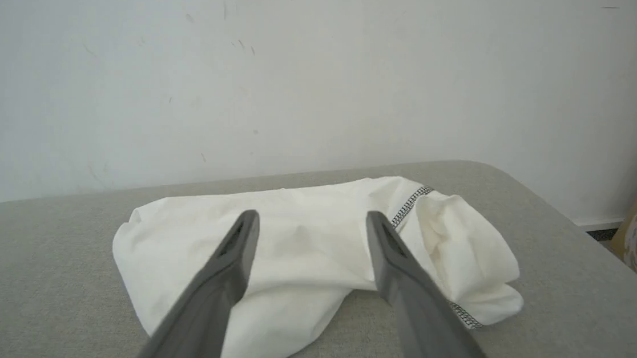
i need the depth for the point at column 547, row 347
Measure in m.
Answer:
0.203 meters
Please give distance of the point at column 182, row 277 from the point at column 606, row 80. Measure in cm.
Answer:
76.2 centimeters
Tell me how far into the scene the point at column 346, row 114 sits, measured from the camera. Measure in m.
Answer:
0.551 meters
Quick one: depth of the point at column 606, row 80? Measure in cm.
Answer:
51.9 centimeters
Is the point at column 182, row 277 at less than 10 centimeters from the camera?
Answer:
nope
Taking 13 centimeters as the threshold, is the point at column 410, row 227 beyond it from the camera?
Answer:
yep
